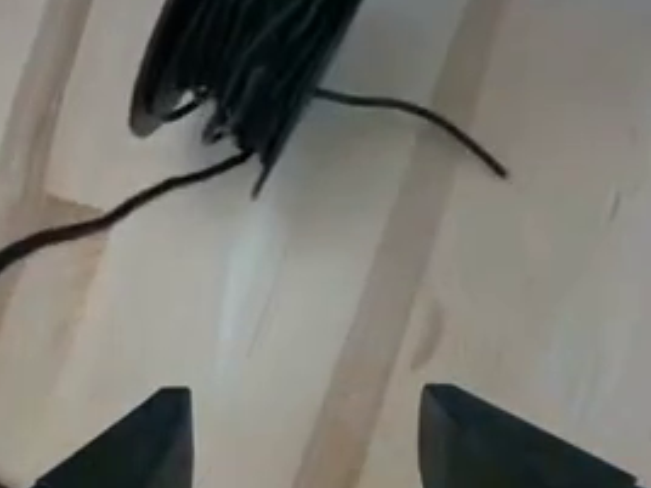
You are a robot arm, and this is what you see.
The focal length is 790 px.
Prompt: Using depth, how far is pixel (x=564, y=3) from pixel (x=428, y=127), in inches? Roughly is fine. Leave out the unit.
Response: 2

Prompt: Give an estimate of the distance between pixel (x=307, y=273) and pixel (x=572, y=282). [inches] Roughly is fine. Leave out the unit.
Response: 3

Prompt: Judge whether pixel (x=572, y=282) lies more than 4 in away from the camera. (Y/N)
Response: Y.

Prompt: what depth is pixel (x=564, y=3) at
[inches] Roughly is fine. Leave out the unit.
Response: 9

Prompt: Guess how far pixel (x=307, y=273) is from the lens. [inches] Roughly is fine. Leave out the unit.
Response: 8

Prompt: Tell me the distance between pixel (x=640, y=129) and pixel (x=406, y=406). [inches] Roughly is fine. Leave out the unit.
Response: 4

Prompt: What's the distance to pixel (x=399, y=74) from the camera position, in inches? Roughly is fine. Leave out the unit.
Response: 9

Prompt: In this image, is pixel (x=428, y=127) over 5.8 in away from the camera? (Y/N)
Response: Y.

